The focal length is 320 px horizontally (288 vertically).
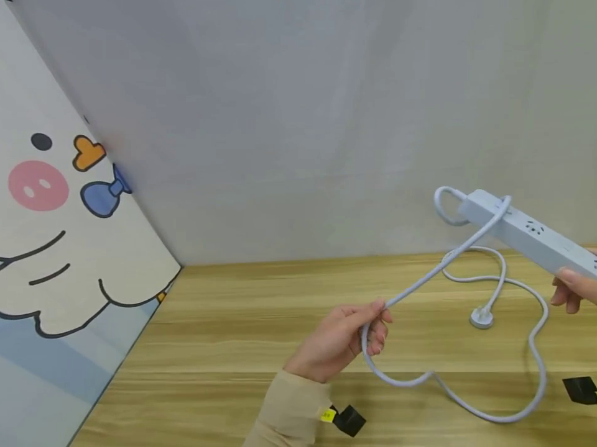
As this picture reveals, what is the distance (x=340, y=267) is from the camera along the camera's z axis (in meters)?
0.698

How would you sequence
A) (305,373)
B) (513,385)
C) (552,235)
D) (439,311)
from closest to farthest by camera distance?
(552,235)
(305,373)
(513,385)
(439,311)

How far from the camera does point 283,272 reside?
730mm

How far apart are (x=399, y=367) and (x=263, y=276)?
0.358m

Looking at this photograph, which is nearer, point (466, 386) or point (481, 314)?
point (466, 386)

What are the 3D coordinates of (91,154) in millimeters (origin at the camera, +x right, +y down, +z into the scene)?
(-378, -141, 628)

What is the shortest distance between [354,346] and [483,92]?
0.502 meters

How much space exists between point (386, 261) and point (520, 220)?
1.250ft

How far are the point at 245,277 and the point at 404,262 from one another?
0.362 meters

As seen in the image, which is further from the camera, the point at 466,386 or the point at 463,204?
the point at 466,386

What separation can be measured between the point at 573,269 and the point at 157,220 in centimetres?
75.5

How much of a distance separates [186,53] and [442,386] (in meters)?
0.752

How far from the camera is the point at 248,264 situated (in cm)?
77.3

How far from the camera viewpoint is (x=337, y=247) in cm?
69.8

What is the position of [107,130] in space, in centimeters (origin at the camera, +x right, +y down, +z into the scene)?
(-38.1, -20.8, 68.3)

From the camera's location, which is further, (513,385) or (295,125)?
(295,125)

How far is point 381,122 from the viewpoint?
0.572m

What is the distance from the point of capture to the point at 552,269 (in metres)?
0.284

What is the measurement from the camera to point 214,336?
0.638m

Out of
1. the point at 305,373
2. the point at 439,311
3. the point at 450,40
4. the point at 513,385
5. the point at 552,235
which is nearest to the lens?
the point at 552,235

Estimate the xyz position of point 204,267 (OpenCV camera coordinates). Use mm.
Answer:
(-226, 120, 804)

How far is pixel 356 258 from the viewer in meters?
0.702

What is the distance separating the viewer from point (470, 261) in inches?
25.75
